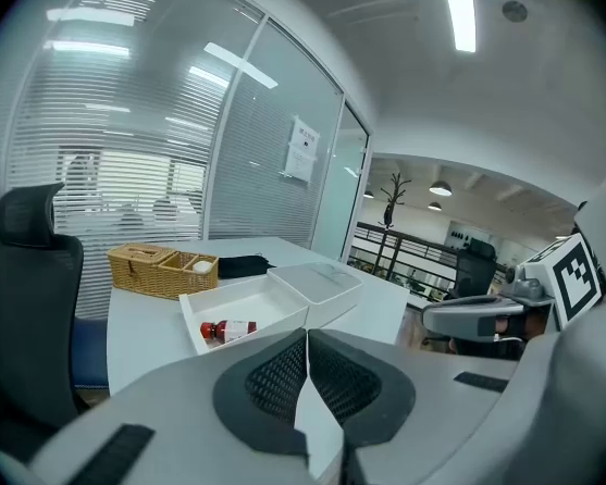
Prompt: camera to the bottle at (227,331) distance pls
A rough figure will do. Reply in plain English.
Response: Looks like 25 cm.

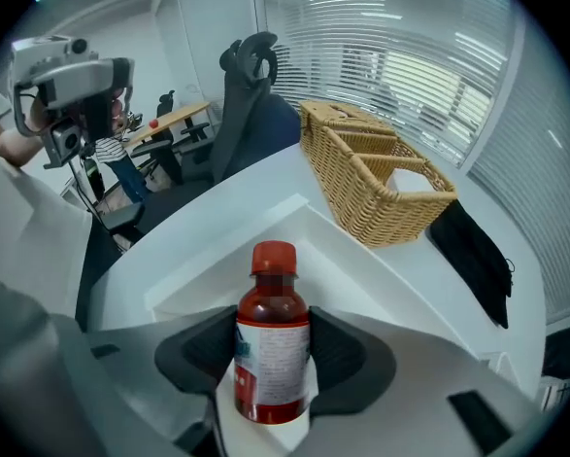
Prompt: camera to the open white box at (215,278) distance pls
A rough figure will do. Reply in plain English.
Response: Looks like 11 cm.

